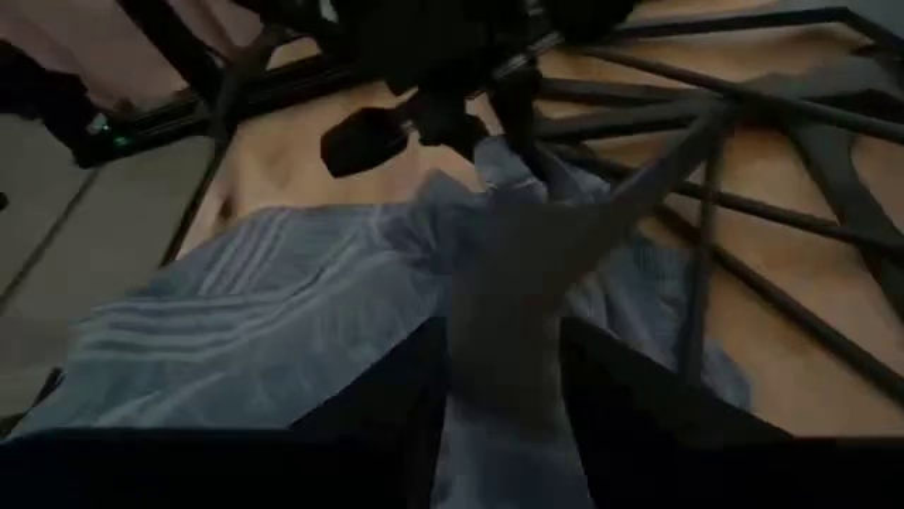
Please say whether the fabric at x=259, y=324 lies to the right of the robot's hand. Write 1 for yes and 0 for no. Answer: 0
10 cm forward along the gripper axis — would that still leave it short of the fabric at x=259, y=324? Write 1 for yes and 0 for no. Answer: 1
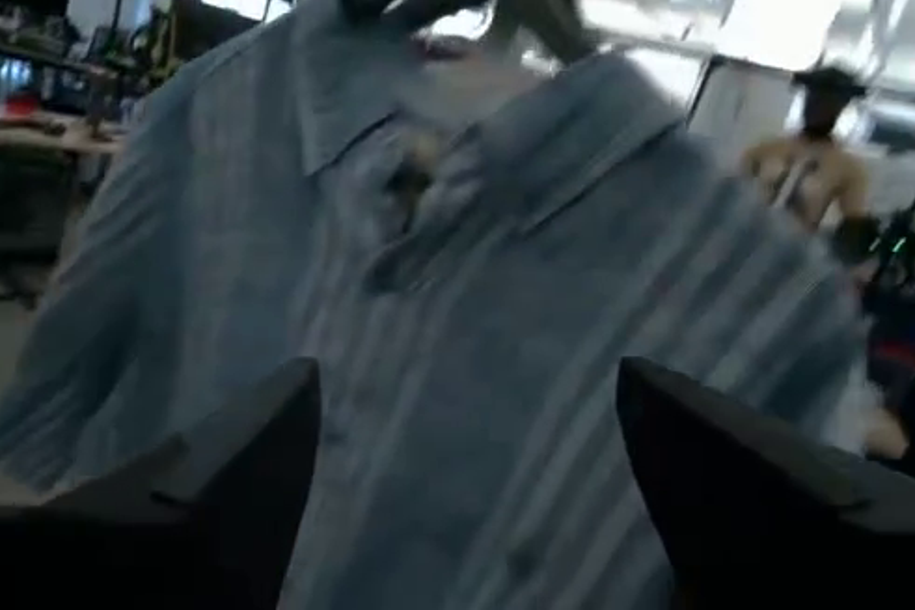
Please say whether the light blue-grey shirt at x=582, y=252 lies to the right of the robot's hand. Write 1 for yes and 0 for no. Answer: 1
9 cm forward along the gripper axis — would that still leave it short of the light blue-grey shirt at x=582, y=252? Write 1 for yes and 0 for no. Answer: 1
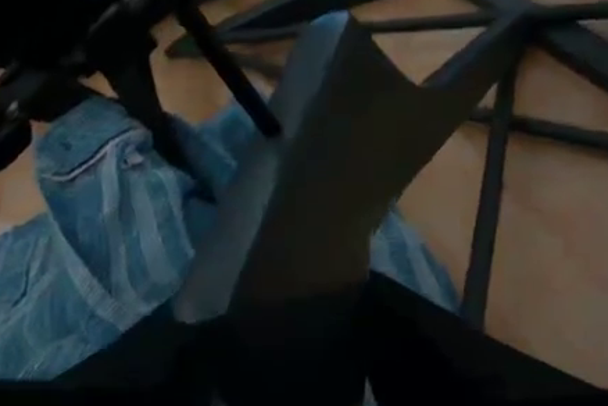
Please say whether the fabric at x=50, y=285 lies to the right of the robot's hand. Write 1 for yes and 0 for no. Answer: 0
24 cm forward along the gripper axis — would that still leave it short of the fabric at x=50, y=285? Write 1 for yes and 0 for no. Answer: 0
